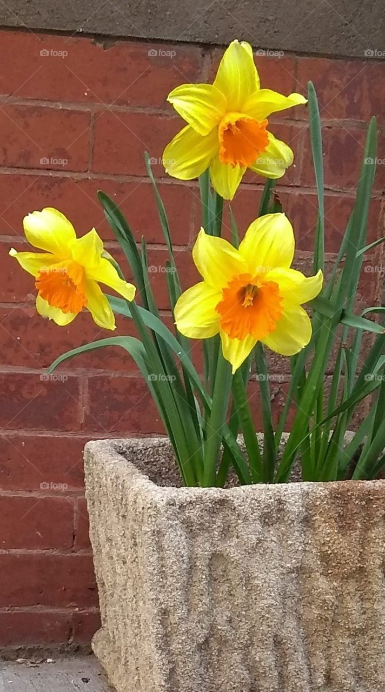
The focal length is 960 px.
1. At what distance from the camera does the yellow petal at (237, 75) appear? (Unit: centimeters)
It's 54.1 centimeters away.
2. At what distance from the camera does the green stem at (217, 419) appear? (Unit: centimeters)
It's 63.3 centimeters away.
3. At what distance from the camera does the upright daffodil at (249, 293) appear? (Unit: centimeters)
It's 53.3 centimeters away.
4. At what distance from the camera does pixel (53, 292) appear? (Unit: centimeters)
It's 55.1 centimeters away.
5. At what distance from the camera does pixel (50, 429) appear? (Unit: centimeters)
It's 92.9 centimeters away.
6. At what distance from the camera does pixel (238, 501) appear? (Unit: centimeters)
It's 59.7 centimeters away.
